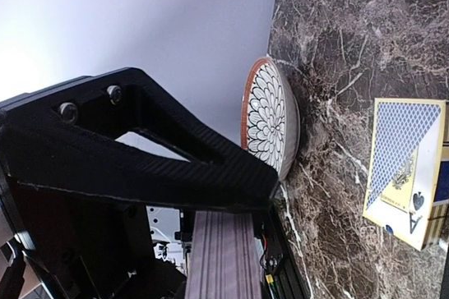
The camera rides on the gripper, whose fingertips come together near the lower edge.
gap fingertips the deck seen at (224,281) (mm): 31
